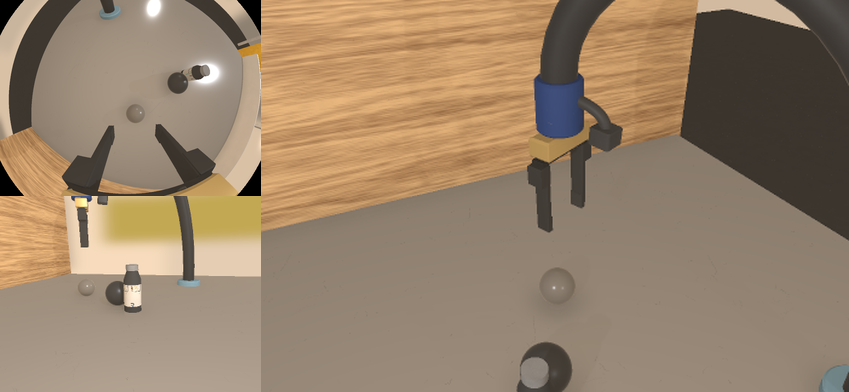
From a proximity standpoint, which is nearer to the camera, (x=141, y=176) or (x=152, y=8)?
(x=152, y=8)

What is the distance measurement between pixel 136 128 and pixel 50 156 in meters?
0.48

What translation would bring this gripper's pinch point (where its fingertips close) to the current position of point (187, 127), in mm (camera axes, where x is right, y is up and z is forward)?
(219, -66, 161)

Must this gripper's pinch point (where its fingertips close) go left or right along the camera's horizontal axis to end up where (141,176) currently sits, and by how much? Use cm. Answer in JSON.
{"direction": "right", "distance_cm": 4.3}

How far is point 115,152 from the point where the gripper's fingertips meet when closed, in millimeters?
245

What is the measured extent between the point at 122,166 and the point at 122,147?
11.1 cm

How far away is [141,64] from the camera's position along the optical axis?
0.28 meters

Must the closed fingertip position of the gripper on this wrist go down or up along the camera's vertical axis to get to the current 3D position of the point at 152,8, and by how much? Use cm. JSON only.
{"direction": "up", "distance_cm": 45.6}

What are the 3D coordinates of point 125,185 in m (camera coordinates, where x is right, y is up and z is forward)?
(-0.028, -0.473, 0.322)

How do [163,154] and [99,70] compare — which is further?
[163,154]

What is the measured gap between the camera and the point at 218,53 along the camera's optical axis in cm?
26.2

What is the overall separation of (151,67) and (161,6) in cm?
34.4

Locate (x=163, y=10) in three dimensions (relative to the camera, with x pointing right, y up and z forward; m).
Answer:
(0.148, 0.398, 0.251)

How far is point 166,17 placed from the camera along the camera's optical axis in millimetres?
255

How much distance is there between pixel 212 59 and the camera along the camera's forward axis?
267 mm

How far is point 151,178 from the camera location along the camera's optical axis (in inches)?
12.47

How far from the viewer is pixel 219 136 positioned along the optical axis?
29.9cm

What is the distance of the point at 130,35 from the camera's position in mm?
266

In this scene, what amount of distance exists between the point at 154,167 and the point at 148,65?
1.390 feet

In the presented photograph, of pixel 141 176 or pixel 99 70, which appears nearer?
pixel 99 70

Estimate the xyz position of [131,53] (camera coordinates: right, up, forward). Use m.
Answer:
(0.005, 0.146, 0.273)

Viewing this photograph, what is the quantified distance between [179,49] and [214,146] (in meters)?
0.56

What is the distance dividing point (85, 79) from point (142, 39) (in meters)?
0.24

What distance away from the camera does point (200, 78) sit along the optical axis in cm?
19.3

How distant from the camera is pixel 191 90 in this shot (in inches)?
11.05
